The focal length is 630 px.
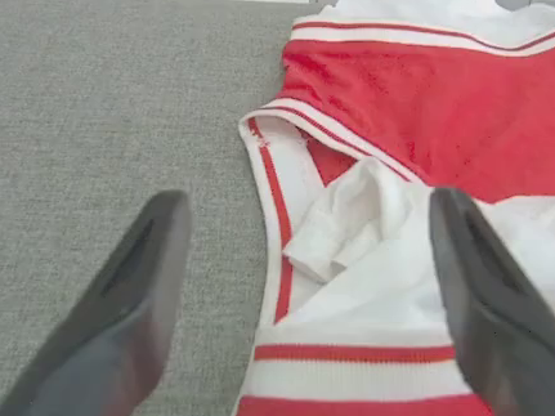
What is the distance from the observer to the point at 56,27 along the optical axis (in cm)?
32.5

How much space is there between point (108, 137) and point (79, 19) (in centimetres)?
11.0

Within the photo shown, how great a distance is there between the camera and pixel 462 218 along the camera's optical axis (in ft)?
0.34

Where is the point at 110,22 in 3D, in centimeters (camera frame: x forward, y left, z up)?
(33.0, 9.0, 10.0)

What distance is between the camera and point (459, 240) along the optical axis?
9.9 centimetres

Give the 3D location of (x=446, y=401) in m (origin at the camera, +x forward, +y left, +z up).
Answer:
(0.162, -0.042, -0.049)

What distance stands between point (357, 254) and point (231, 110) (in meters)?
0.10

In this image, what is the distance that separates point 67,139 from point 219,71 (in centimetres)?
7.8

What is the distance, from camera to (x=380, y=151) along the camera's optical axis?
24.5cm

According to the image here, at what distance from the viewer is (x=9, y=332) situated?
0.19 metres

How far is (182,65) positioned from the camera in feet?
0.97

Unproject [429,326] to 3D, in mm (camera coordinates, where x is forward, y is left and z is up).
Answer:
(169, -40, -31)

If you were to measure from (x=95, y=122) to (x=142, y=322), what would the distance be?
0.19 metres

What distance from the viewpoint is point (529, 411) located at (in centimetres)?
7.2

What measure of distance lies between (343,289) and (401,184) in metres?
0.05

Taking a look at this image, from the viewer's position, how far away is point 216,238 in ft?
0.72

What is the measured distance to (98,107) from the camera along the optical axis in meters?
0.27
